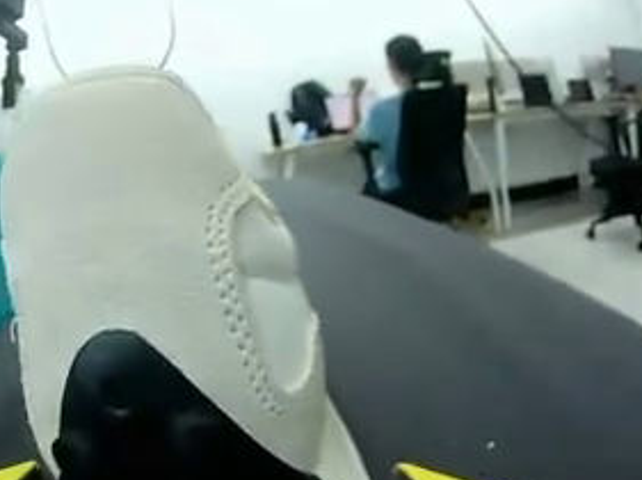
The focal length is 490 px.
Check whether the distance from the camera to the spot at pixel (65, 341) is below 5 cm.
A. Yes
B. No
B
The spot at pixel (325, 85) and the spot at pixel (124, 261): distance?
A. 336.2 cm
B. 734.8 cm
A
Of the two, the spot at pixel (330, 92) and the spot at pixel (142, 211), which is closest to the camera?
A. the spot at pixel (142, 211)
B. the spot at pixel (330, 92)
A
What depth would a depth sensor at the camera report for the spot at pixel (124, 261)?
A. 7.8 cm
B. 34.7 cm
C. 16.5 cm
A
